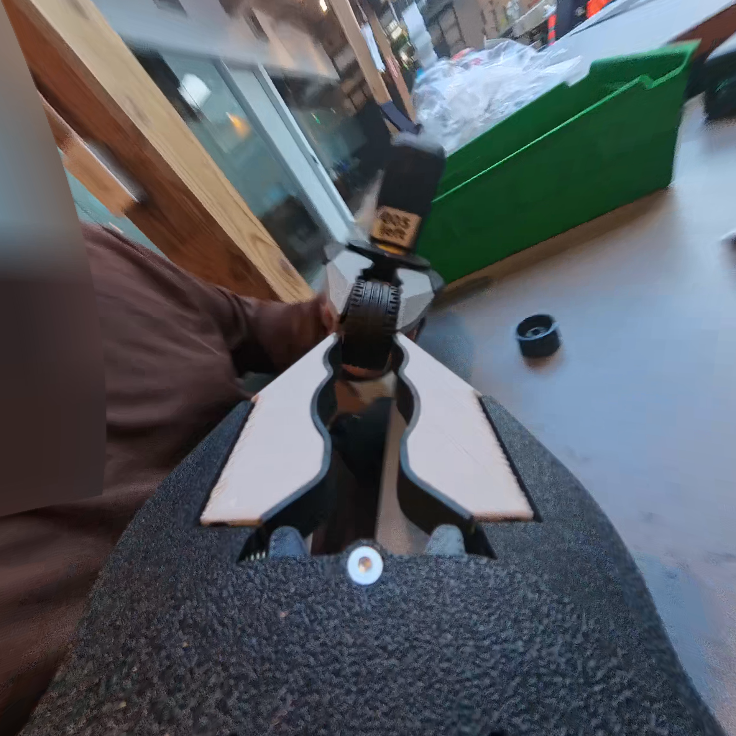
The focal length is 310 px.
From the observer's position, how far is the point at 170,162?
617mm

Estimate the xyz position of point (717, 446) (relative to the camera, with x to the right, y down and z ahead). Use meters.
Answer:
(0.167, 0.037, 0.148)

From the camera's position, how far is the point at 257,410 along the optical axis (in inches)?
3.55

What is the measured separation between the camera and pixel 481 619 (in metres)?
0.046

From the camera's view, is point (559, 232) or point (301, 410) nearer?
point (301, 410)

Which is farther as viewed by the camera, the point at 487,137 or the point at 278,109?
the point at 278,109

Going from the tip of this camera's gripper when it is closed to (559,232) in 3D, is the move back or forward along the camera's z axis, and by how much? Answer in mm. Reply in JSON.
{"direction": "forward", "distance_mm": 191}

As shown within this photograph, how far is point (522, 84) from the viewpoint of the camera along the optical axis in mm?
530

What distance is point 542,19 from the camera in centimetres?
405.8

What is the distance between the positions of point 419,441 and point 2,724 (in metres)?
0.253

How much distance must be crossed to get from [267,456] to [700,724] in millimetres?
80

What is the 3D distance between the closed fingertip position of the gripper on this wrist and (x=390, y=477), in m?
0.129

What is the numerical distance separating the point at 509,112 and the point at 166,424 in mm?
714

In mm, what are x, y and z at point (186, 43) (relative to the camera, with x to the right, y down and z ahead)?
(-1736, -3100, 2954)

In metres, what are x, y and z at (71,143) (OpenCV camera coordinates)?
(-0.554, -0.420, 0.577)

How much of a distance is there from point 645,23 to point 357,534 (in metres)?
0.935

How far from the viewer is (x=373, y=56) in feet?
12.651

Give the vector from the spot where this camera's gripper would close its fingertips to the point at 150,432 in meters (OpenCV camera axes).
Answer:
(-0.178, 0.066, 0.100)

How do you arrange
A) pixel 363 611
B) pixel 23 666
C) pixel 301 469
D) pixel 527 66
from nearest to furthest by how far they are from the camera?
pixel 363 611, pixel 301 469, pixel 23 666, pixel 527 66

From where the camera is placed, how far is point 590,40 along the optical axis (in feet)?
2.362

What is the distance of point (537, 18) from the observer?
13.370ft

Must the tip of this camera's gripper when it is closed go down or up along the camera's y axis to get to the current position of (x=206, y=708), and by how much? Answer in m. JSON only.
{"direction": "down", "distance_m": 0.056}

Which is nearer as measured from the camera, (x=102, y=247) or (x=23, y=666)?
(x=23, y=666)

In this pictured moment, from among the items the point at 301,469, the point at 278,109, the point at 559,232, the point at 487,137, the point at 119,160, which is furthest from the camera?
the point at 278,109

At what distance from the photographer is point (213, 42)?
131.61 inches

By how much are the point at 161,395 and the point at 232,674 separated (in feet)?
0.934
